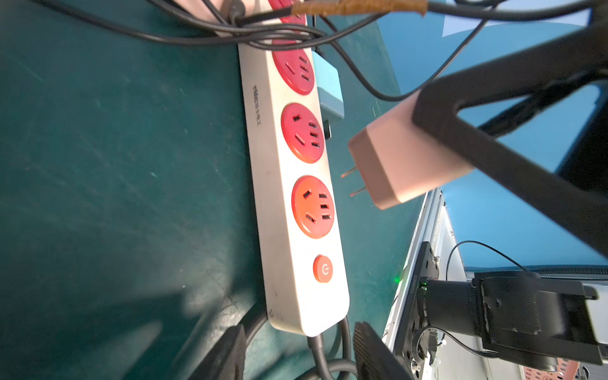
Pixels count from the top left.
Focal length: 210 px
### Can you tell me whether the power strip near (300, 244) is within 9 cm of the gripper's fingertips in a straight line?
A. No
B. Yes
B. Yes

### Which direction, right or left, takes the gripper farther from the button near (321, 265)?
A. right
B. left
B. left

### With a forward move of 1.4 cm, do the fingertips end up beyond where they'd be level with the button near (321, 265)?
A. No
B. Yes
A. No

